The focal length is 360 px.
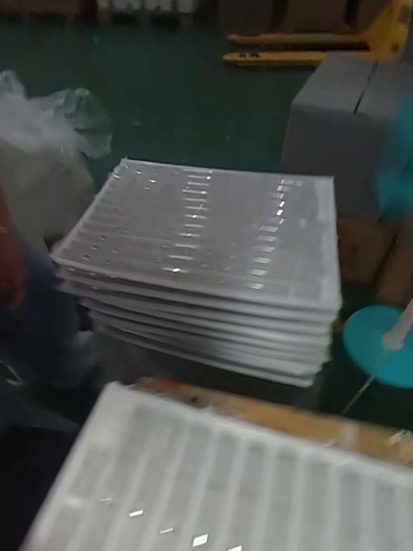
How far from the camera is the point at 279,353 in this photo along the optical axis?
0.655 meters

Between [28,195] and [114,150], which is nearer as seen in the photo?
[28,195]

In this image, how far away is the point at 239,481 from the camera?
0.976 ft

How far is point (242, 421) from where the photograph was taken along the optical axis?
0.339m

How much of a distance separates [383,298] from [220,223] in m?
0.995

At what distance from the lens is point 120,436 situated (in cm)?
32.8

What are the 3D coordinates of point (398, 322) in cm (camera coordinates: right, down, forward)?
(55.9, 13.8, 105.6)

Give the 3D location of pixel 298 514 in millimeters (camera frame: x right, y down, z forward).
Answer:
(71, 186, 282)

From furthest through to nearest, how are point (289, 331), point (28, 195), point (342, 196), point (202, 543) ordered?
point (342, 196) > point (28, 195) > point (289, 331) > point (202, 543)

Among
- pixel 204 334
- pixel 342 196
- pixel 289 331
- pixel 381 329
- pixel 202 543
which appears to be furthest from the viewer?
pixel 342 196

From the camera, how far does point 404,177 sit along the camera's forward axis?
1114 millimetres

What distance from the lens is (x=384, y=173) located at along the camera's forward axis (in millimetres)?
1136

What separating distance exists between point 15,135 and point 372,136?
98.0 centimetres

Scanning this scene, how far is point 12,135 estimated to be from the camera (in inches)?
37.58

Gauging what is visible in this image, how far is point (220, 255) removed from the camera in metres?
0.595

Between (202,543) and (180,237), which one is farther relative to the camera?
(180,237)

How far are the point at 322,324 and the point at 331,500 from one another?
0.308m

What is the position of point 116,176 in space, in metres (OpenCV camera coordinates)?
(-0.191, -0.210, 0.772)

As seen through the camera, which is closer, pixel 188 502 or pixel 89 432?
pixel 188 502

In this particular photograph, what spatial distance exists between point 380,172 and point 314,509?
1.096 m

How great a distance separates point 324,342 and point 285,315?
90 millimetres

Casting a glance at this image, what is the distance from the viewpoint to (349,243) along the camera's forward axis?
1381 millimetres

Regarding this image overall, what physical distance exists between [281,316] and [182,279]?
166 millimetres
